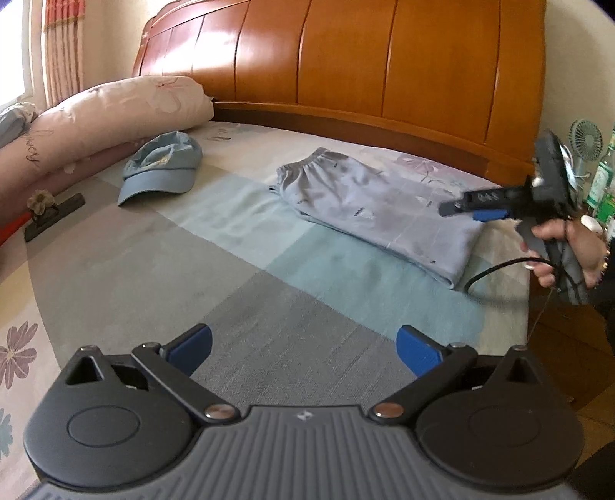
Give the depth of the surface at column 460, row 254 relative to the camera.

Approximately 313 mm.

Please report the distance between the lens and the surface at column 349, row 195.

Approximately 407 mm.

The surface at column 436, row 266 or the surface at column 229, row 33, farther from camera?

The surface at column 229, row 33.

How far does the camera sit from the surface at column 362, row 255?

Approximately 330 mm.

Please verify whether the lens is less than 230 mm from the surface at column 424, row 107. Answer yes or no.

No.

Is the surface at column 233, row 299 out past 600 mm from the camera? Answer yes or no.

No.

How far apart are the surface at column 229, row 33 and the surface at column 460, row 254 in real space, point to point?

Approximately 991 mm.

